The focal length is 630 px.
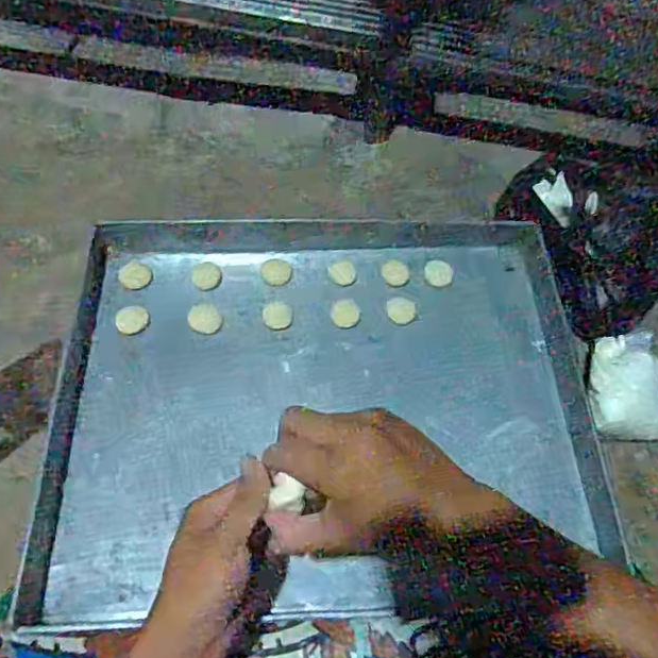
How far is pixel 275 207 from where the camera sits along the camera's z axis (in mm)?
892

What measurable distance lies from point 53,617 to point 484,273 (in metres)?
0.550

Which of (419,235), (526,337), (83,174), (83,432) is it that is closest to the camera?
(83,432)

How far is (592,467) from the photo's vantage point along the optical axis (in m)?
0.620

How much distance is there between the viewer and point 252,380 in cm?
67.9

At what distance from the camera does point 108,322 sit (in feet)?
2.261

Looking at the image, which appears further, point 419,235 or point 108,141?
point 108,141

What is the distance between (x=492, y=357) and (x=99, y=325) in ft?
1.401

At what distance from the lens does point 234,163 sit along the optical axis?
35.58 inches

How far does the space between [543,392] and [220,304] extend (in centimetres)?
36.6

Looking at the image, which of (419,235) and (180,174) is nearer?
(419,235)

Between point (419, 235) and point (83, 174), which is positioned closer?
point (419, 235)

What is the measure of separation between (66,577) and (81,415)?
14.9cm

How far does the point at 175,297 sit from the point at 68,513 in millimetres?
251

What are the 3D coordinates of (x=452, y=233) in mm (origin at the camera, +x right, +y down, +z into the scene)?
(152, -118, 769)

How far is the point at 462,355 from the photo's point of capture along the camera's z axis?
0.705 meters

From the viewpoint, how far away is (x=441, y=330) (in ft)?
2.359

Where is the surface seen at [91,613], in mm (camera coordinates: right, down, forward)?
(-199, 240, 548)

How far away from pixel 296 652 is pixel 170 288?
397 millimetres

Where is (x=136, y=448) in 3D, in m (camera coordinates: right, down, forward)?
(-0.186, 0.115, 0.628)

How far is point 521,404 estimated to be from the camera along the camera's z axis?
2.189 ft

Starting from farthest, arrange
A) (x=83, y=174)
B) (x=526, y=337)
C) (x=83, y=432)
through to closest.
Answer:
(x=83, y=174)
(x=526, y=337)
(x=83, y=432)

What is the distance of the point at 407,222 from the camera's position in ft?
2.589
